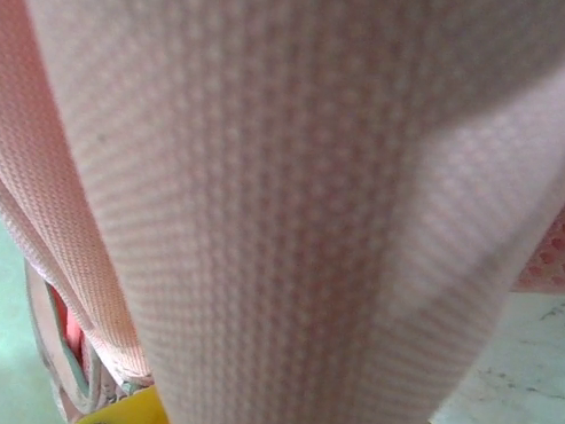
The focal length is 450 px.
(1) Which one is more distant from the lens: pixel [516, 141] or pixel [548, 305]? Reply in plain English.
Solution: Out of pixel [516, 141] and pixel [548, 305], the one further from the camera is pixel [548, 305].
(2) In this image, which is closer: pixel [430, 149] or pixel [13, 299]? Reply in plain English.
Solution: Between pixel [430, 149] and pixel [13, 299], the one that comes first in depth is pixel [430, 149].
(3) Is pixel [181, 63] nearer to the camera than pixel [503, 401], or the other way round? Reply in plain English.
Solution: Comparing pixel [503, 401] with pixel [181, 63], the nearer to the camera is pixel [181, 63].
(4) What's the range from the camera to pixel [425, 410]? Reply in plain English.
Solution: The distance from the camera to pixel [425, 410] comes out to 66 mm.
